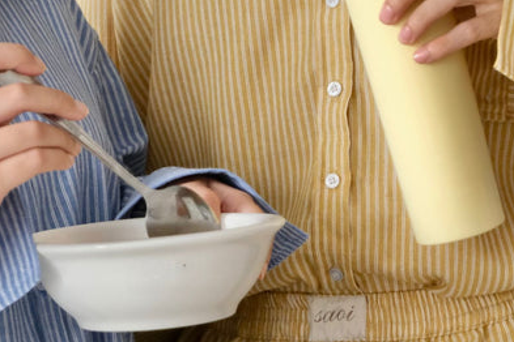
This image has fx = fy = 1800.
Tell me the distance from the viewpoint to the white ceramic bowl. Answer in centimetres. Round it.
~125 centimetres
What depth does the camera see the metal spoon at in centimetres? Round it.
~139 centimetres
